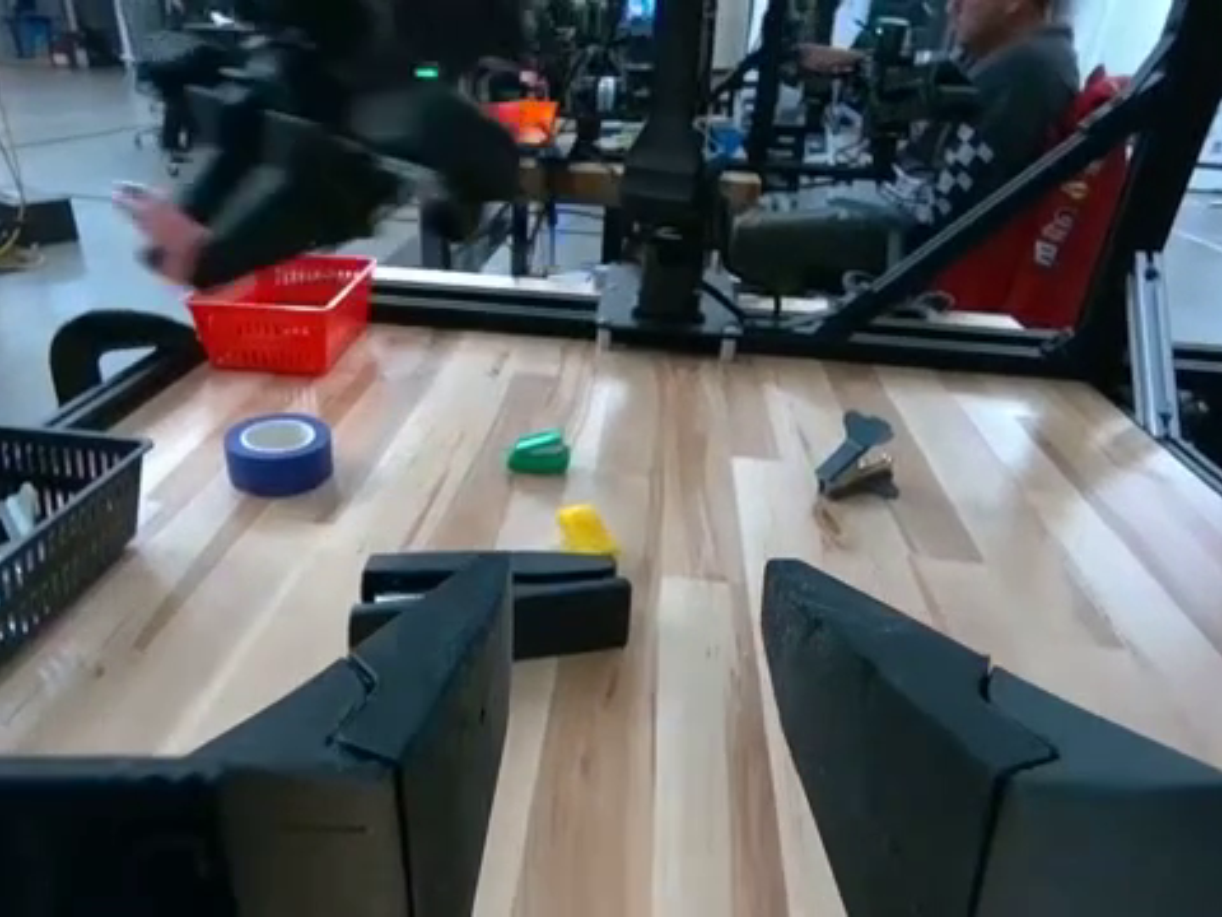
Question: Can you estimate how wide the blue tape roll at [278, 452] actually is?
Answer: ~0.060 m

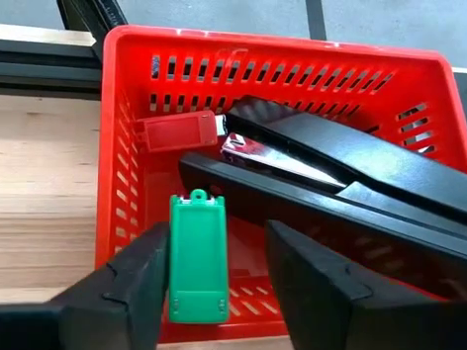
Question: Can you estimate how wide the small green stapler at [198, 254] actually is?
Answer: ~0.017 m

